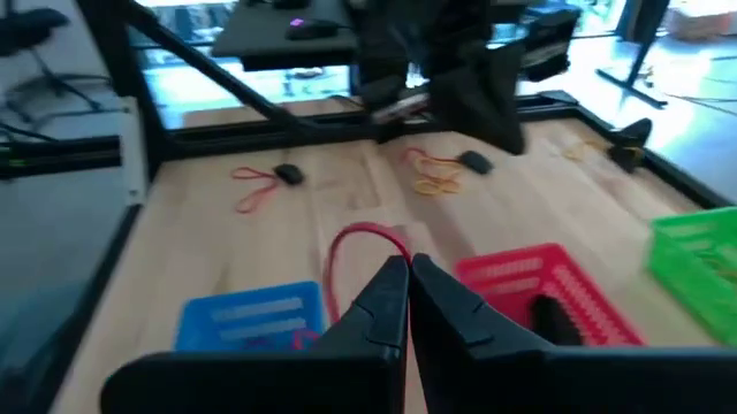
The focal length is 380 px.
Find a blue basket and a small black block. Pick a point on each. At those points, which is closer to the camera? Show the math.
Blue basket: at (265, 320), depth ≈ 33.3 cm
Small black block: at (475, 161), depth ≈ 56.0 cm
Depths: 33.3 < 56.0
Closer to the camera: blue basket
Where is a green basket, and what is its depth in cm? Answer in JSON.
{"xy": [694, 240], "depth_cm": 40.9}
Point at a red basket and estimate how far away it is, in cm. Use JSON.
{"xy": [515, 275], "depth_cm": 36.6}
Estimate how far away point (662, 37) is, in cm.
347.5
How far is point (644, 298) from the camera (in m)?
0.379
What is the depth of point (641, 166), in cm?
56.6
